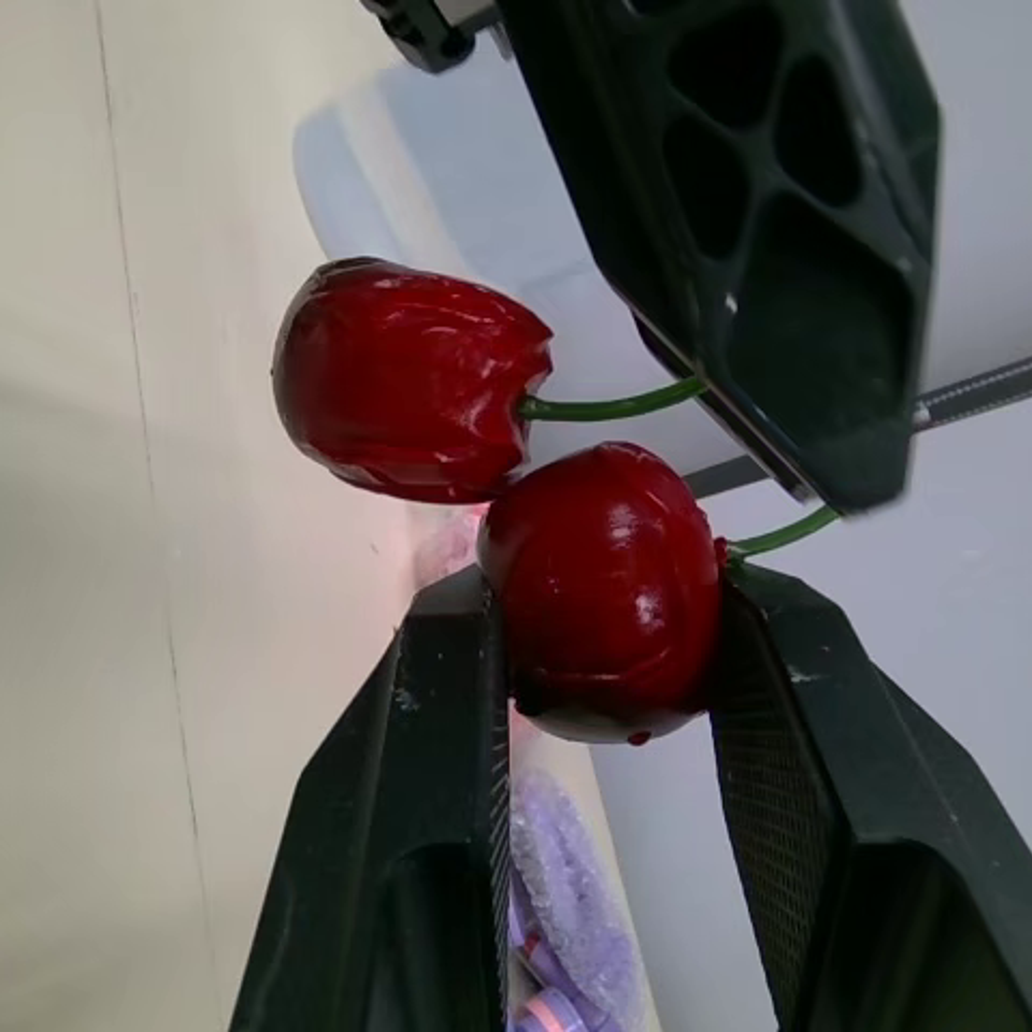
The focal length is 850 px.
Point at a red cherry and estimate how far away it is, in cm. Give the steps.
Location: (598, 560)
Edge pixels: (573, 456), (645, 737)
Apparent size = sqrt((645 - 573)^2 + (737 - 456)^2) = 290 px
True size ≈ 2.9 cm
Depth = focal length * true size / apparent size = 850 * 2.9 / 290 = 8.5 cm
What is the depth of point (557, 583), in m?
0.080
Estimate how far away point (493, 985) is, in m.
0.064
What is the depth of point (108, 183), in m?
0.332
